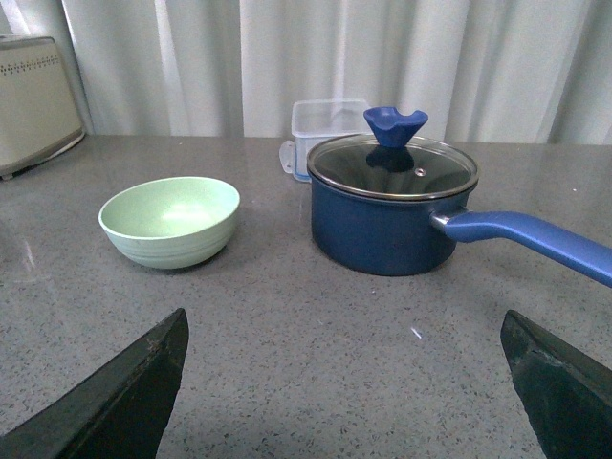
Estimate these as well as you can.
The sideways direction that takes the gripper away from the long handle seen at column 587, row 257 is left.
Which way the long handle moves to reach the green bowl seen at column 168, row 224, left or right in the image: left.
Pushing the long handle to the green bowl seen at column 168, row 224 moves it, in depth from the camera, farther
